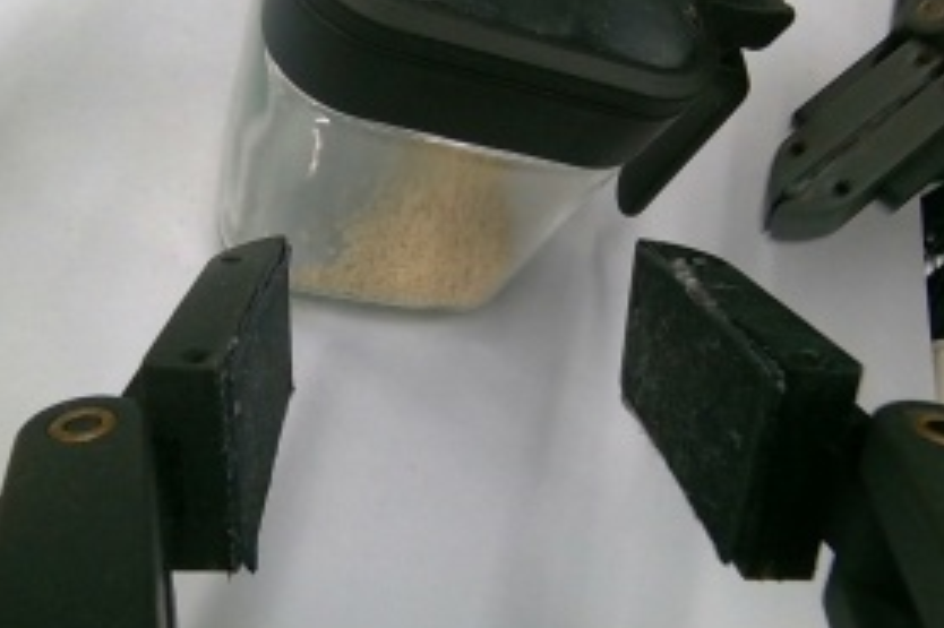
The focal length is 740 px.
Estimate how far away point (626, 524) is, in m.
0.18
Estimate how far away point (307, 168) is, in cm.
13.3
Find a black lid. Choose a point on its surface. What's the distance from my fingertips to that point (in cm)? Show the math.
Where the fingertips would meet: at (452, 298), depth ≈ 11.2 cm
Black lid: at (483, 11), depth ≈ 10.7 cm
Ahead = object depth - fingertip depth = 10.7 - 11.2 = -0.5 cm
Right of the fingertips ≈ 0.4 cm
Down from the fingertips ≈ -4.2 cm
Straight-line distance = sqrt(ahead^2 + right^2 + down^2) = sqrt((-0.5)^2 + 0.4^2 + (-4.2)^2) = 4.2 cm
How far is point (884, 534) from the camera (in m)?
0.06
